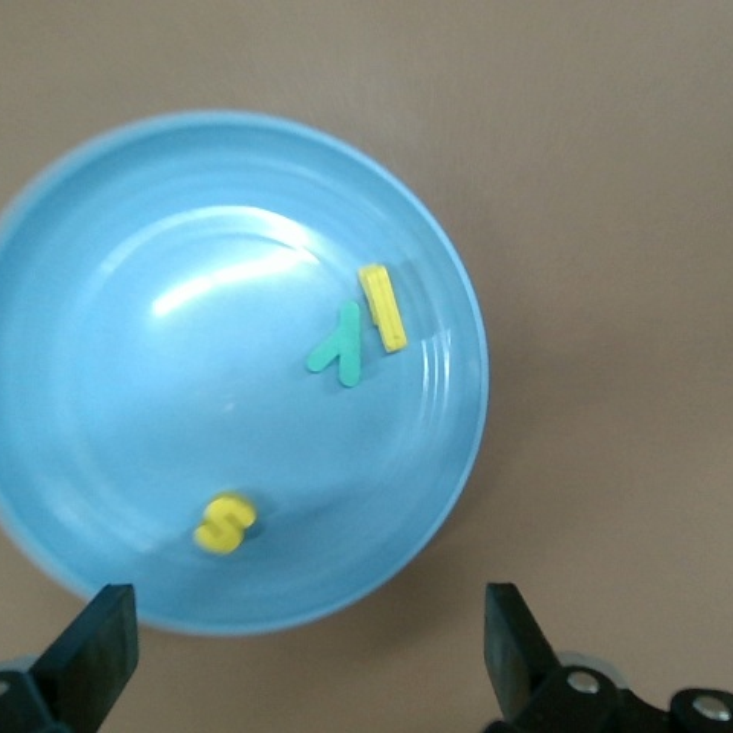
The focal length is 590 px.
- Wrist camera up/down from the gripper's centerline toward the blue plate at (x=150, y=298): up
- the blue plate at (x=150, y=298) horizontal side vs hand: left
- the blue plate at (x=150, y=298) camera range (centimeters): 23.3
